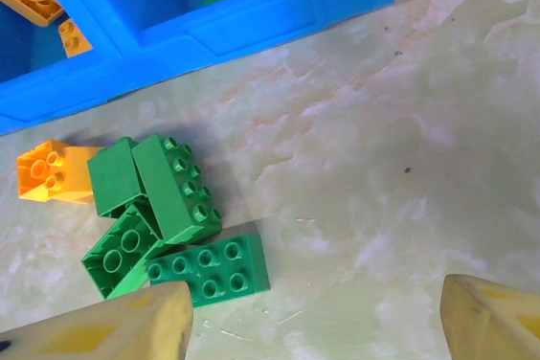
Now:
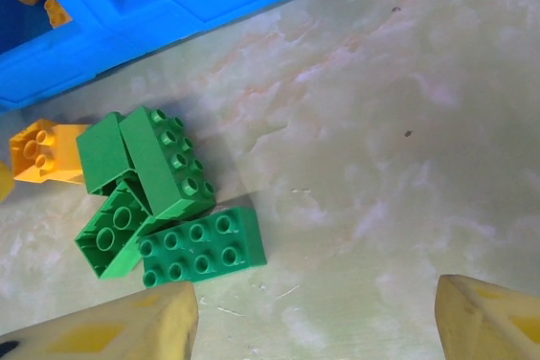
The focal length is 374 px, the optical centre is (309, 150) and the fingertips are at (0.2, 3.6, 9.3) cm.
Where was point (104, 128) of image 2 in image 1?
[116, 152]
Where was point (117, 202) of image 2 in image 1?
[125, 225]
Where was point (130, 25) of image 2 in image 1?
[148, 57]
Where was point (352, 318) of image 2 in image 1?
[352, 343]
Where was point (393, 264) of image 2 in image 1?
[391, 293]
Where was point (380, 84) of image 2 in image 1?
[382, 122]
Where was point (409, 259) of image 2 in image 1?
[406, 289]
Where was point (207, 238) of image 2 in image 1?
[215, 264]
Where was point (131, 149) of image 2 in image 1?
[143, 175]
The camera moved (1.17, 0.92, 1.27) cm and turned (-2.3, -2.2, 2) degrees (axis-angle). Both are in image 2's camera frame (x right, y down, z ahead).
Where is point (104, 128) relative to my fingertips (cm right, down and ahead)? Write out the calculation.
Match in image 1: (116, 152)
Lens distortion: small
Without the rotation = (116, 152) rotated by (2.3, 2.2, -2) degrees = (134, 143)
Disparity in x = 134 - 104 = 30 px
Pixels from centre = 134 - 309 = -175 px
Depth = (focal length × move right - pixels from centre × move ahead) / disparity = (374 × 1.17 - (-175) × 1.27) / 30 = (437.58 - (-222.25)) / 30 = 659.83 / 30 = 22.0 cm
Right of the camera = (x - centre x) × depth / focal length = (104 - 309) × 22.0 / 374 = -12.1 cm
Down from the camera = (y - centre y) × depth / focal length = (128 - 150) × 22.0 / 374 = -1.3 cm
From the fingertips = (right, down, depth) - fingertips = (-12.1, -1.3, 22.0) - (0.2, 3.6, 9.3) = (-12.3, -4.9, 12.7) cm
Would closing now pinch that exact spot? no
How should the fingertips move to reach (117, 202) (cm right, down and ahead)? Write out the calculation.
Match in image 1: (125, 225)
Lens distortion: small
Without the rotation = (125, 225) rotated by (2.3, 2.2, -2) degrees = (146, 214)
Disparity in x = 146 - 117 = 29 px
Pixels from centre = 146 - 309 = -163 px
Depth = (focal length × move right - pixels from centre × move ahead) / disparity = (374 × 1.17 - (-163) × 1.27) / 29 = (437.58 - (-207.01)) / 29 = 644.59 / 29 = 22.2 cm
Right of the camera = (x - centre x) × depth / focal length = (117 - 309) × 22.2 / 374 = -11.4 cm
Down from the camera = (y - centre y) × depth / focal length = (202 - 150) × 22.2 / 374 = 3.1 cm
From the fingertips = (right, down, depth) - fingertips = (-11.4, 3.1, 22.2) - (0.2, 3.6, 9.3) = (-11.6, -0.5, 12.9) cm
Would closing now pinch that exact spot? no
